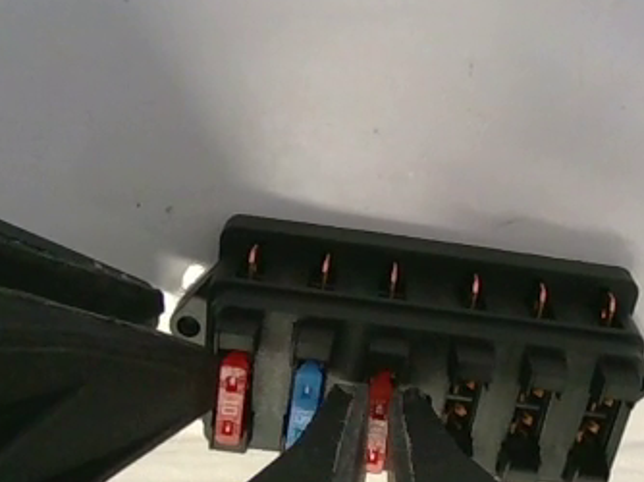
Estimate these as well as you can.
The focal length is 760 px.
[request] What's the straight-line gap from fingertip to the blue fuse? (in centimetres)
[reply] 1.3 cm
